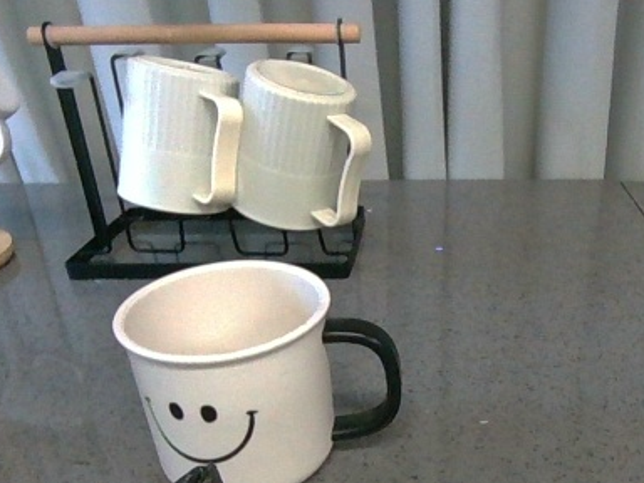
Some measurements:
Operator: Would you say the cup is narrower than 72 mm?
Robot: No
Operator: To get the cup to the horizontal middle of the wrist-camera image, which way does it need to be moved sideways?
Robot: Right
